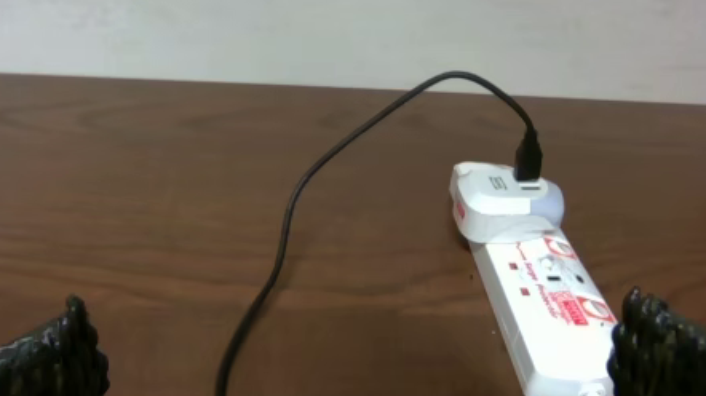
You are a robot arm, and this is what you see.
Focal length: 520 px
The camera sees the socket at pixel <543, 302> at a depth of 11.5 in.
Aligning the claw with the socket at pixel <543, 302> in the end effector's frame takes 4.3 in to the right and 4.7 in down.
